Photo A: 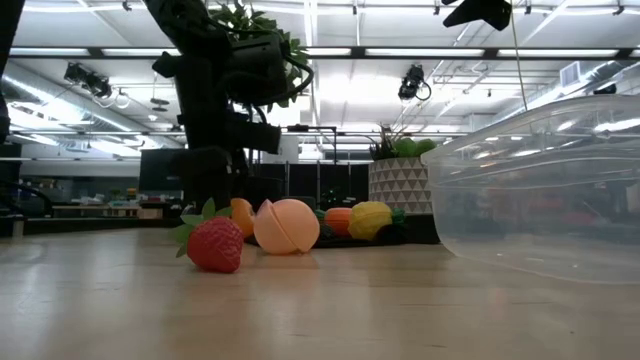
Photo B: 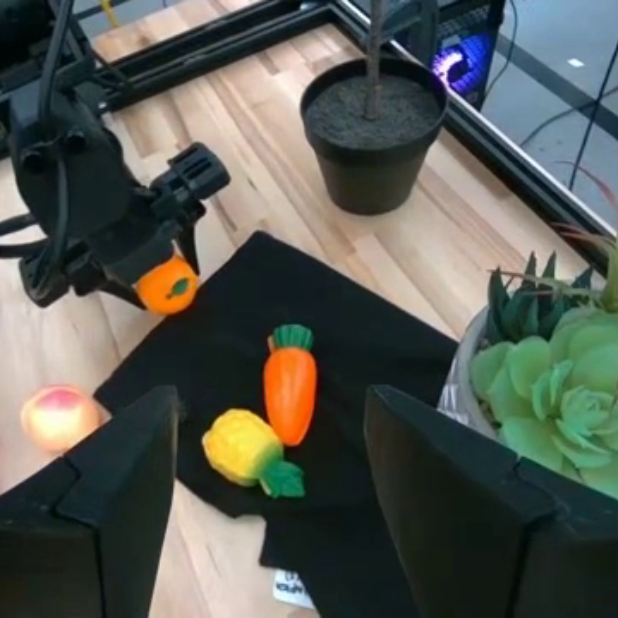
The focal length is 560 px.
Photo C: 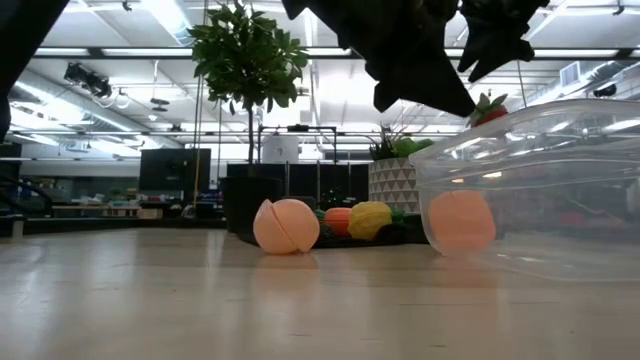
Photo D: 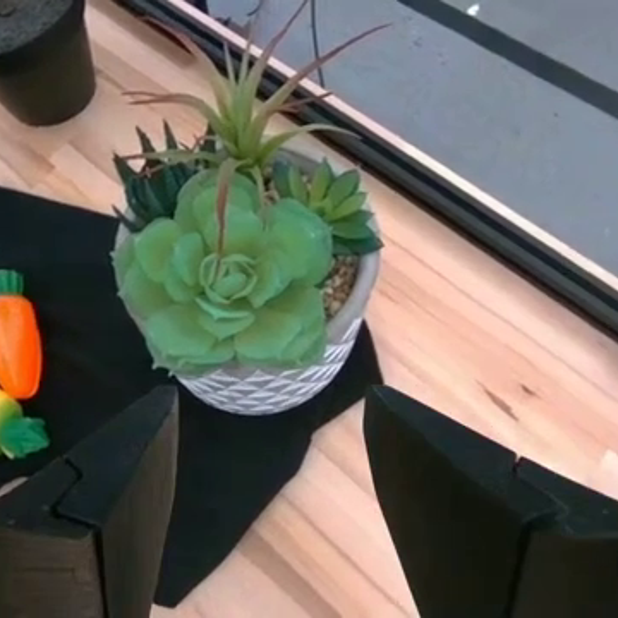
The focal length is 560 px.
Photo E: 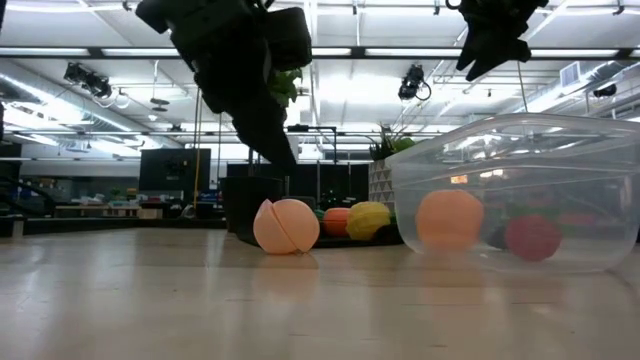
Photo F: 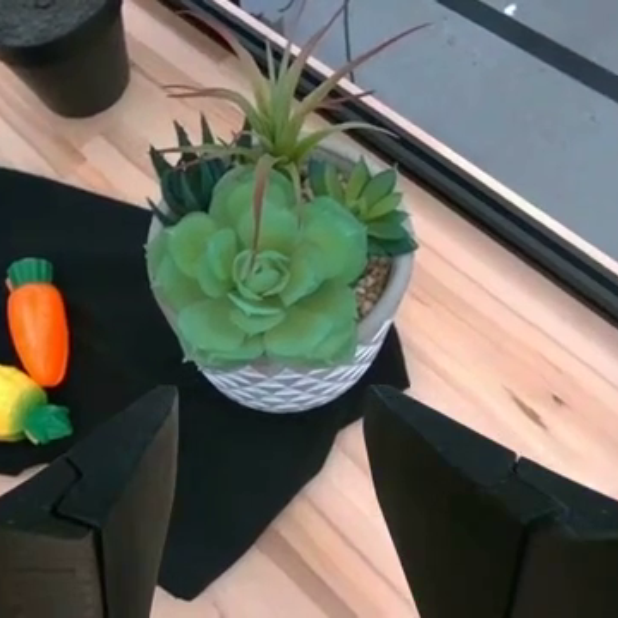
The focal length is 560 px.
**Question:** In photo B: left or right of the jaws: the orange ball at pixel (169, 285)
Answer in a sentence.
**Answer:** The orange ball at pixel (169, 285) is positioned to the gripper's left.

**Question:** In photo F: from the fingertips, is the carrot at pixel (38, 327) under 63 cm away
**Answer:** Yes.

